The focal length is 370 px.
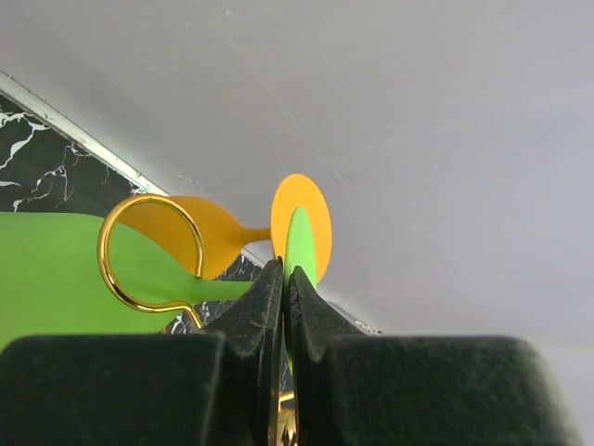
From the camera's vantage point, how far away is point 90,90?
1.298ft

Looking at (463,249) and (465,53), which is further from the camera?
(463,249)

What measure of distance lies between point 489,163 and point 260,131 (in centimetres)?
26.3

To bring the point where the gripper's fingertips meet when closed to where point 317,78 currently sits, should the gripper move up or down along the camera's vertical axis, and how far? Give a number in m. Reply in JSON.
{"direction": "up", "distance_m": 0.158}

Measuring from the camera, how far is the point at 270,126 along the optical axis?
1.339ft

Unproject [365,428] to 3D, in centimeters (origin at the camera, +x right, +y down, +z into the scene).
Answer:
(0.6, 1.6, 2.9)

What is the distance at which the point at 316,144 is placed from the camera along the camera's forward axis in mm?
424

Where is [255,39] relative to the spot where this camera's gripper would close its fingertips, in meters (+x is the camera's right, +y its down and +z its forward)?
(-0.028, -0.181, 0.167)

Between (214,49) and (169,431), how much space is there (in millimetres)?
354

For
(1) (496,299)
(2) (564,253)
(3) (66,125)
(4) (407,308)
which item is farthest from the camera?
(4) (407,308)

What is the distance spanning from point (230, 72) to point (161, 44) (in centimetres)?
6.7

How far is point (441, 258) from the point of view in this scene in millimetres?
628

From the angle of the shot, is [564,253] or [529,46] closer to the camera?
[529,46]

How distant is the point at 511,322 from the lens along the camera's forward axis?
84.8 centimetres

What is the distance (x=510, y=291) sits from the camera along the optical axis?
0.697 metres

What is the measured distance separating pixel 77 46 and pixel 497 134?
42.8 centimetres

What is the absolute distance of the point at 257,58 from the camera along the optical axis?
0.332 metres

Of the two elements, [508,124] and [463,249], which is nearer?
[508,124]

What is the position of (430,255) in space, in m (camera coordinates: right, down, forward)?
(0.241, 0.052, 0.625)

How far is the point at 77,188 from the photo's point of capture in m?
0.423

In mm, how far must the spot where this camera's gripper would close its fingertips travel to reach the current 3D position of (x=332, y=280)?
647

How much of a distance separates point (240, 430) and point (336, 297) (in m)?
0.848

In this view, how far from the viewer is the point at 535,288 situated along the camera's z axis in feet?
2.190

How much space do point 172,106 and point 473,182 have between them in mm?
366

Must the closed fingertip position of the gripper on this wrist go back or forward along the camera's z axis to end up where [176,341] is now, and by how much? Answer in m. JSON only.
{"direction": "back", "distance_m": 0.116}

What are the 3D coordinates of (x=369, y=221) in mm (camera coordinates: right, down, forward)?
(122, -6, 556)

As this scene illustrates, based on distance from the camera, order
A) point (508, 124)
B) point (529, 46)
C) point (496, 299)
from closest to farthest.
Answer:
point (529, 46) → point (508, 124) → point (496, 299)
